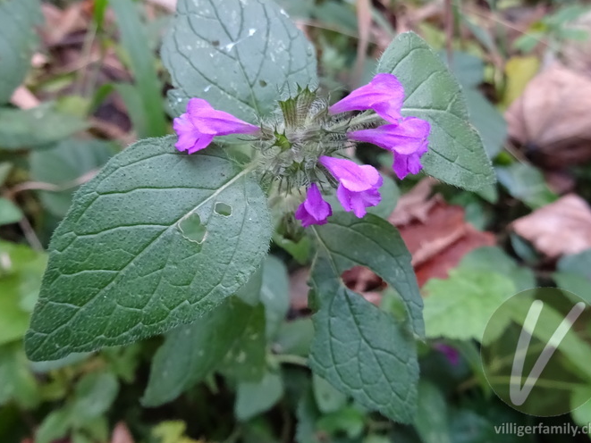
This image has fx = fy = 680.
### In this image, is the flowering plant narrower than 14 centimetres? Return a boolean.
True

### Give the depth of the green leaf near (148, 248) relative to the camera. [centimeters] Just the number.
9.0

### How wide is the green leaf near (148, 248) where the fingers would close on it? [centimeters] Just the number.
2.3

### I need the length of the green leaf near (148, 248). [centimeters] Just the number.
3.7

